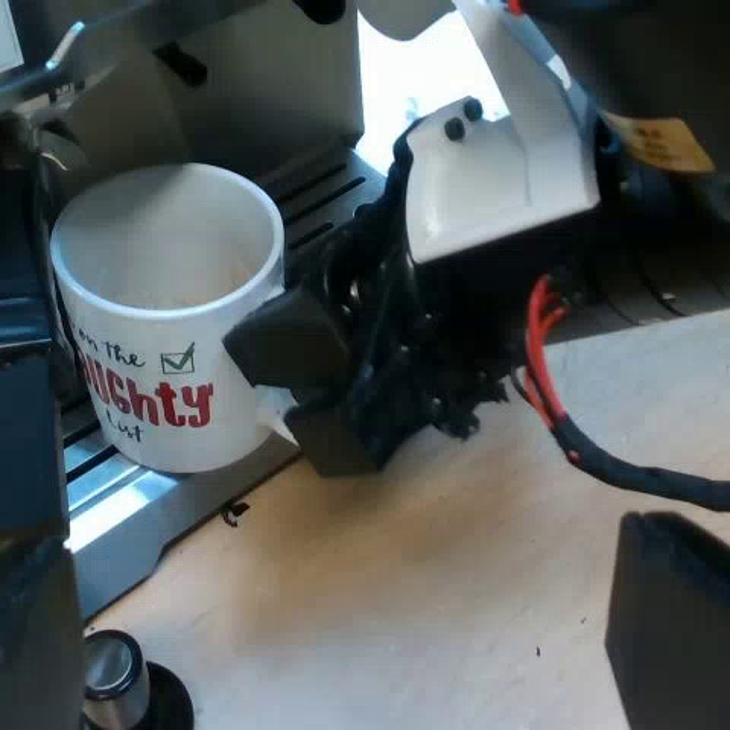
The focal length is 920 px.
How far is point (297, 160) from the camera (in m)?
0.495
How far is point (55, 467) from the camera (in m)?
0.210
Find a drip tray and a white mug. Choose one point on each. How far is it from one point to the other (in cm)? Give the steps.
Drip tray: at (130, 510), depth ≈ 36.8 cm
White mug: at (168, 251), depth ≈ 35.7 cm
Gap across the image ≈ 10.3 cm
Depth gap = 36.8 − 35.7 = 1.1 cm
Total distance = √(gap across the image² + depth gap²) = √(10.3² + 1.1²) = 10.4 cm
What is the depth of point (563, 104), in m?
0.207
